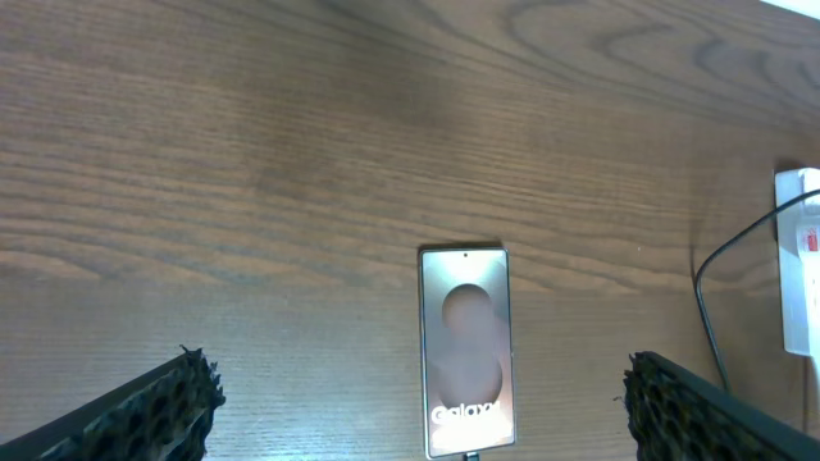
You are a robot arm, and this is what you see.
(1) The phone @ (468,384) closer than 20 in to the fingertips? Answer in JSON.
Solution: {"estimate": true}
